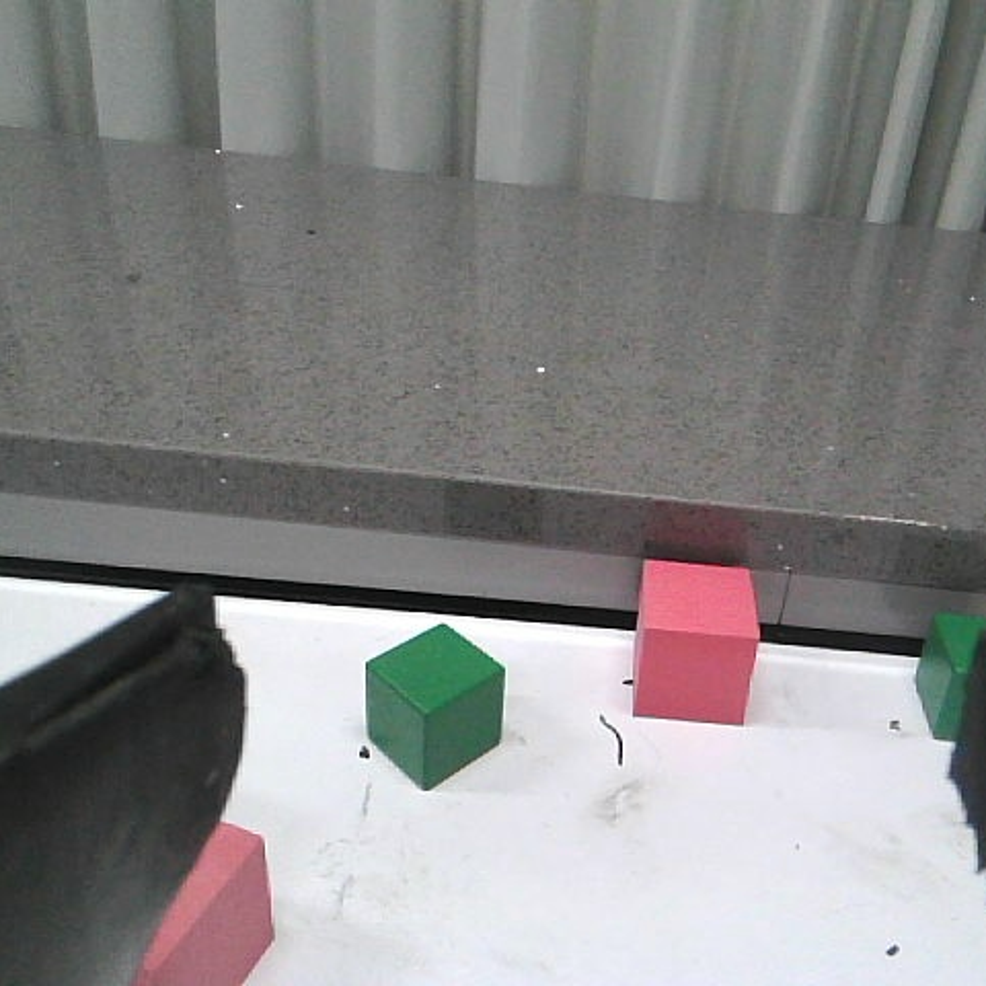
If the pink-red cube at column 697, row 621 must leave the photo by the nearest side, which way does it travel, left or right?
right
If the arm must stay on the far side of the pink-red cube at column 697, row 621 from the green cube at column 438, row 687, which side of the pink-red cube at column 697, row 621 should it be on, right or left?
right
